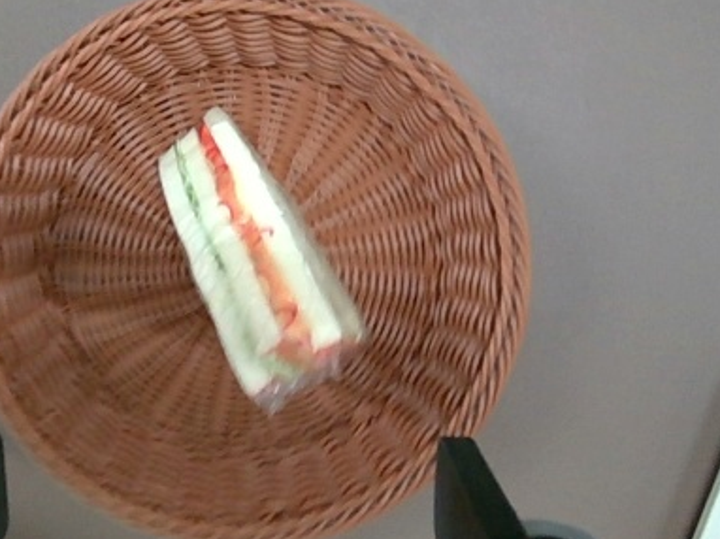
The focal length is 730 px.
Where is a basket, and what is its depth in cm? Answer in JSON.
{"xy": [93, 343], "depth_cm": 41.9}
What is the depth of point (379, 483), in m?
0.384
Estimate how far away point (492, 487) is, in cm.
12.5
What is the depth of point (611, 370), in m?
0.435
